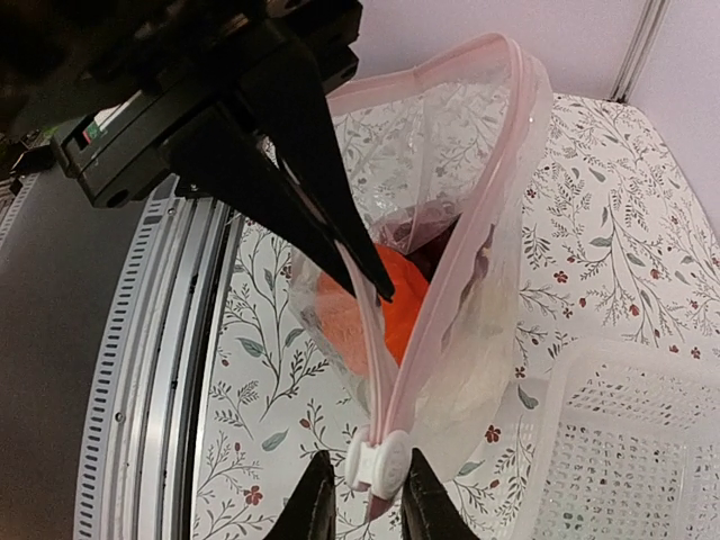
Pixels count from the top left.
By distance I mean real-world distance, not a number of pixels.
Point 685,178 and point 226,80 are 72.7 centimeters apart.
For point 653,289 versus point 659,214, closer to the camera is point 653,289.
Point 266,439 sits 32.7 centimeters from the camera.
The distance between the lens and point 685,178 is 48.7 centimeters.
